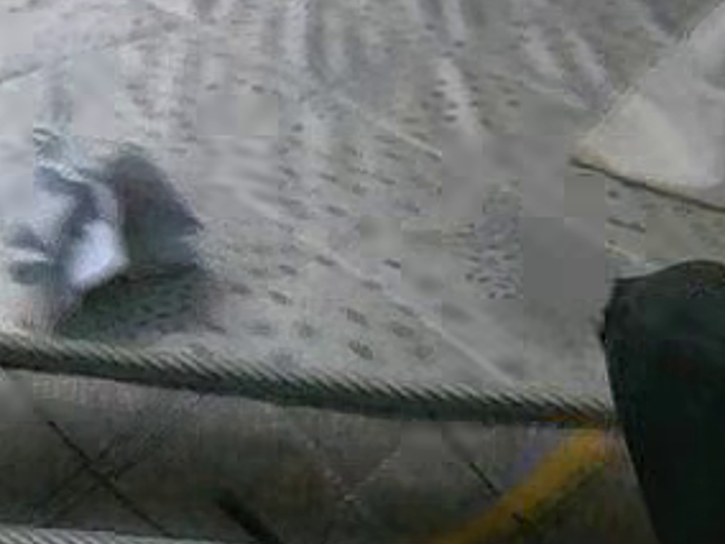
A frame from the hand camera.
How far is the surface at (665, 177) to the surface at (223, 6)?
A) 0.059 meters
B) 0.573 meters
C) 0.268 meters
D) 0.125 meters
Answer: C
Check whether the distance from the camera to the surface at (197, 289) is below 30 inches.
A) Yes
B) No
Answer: A
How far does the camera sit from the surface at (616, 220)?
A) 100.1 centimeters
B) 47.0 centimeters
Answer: B
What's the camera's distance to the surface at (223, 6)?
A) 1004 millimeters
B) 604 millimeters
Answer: B
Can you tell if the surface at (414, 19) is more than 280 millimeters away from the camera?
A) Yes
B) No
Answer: A
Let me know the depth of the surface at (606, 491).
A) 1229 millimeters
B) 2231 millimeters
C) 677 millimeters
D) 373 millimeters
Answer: D
